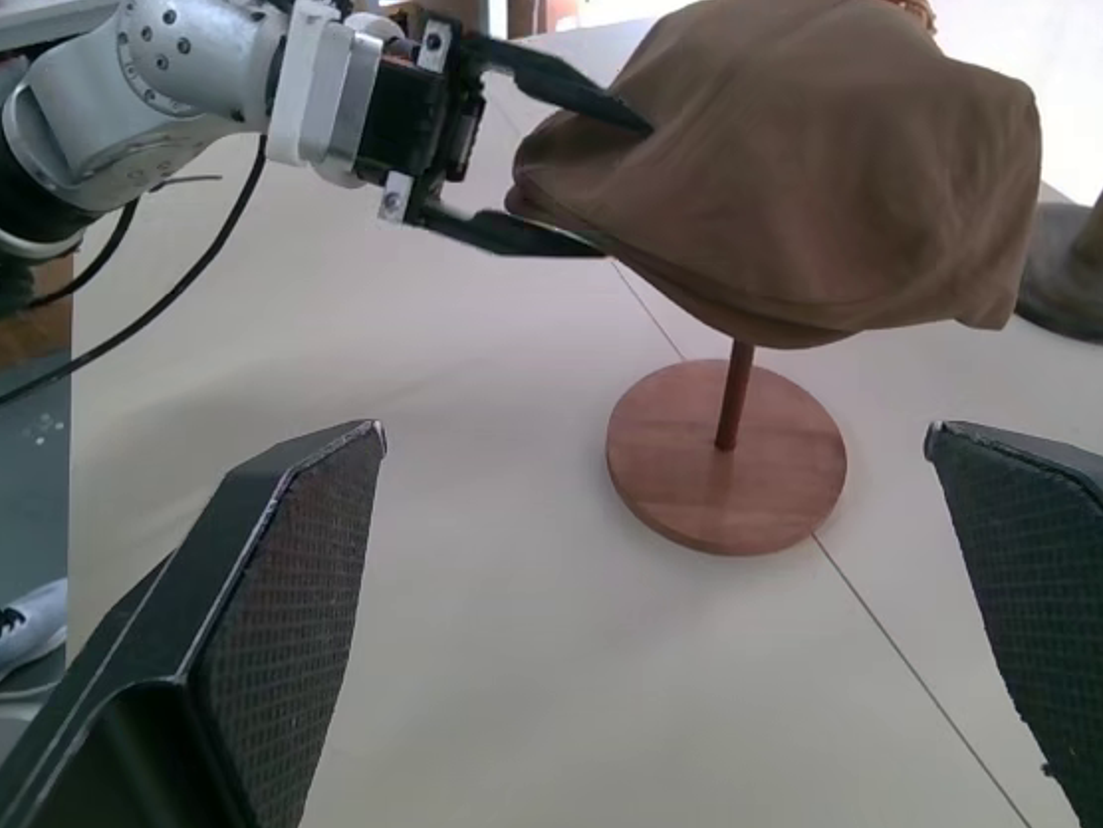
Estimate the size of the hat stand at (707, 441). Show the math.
Actual size ≈ 13.2 cm
Opposite edges: (639, 384), (813, 531)
Apparent size = √((813 - 639)² + (531 - 384)²) = 228 px
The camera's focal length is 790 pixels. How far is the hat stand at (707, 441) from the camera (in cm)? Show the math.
Distance from the camera = focal length · actual size / apparent size = 790 · 13.2 / 228 = 45.7 cm
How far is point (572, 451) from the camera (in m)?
0.46
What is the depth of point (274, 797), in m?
0.07
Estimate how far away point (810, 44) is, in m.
0.28
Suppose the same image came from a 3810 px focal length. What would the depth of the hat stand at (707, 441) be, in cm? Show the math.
Distance from the camera = focal length · actual size / apparent size = 3810 · 13.2 / 228 = 220.6 cm
